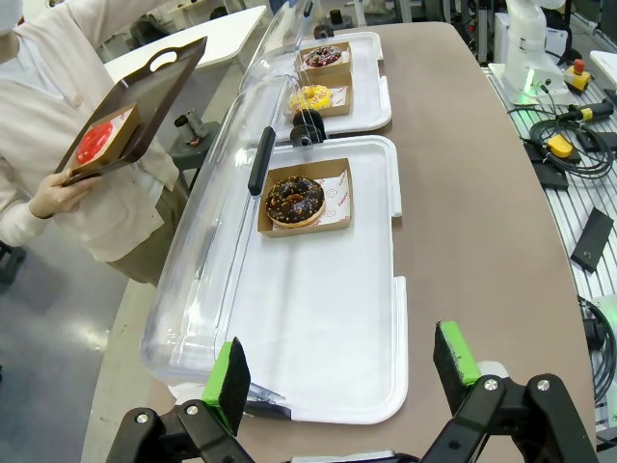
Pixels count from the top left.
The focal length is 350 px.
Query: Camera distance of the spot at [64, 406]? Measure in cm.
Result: ~135.6 centimeters
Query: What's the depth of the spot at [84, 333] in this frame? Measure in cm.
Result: ~160.6 centimeters
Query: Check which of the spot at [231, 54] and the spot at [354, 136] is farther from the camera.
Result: the spot at [231, 54]
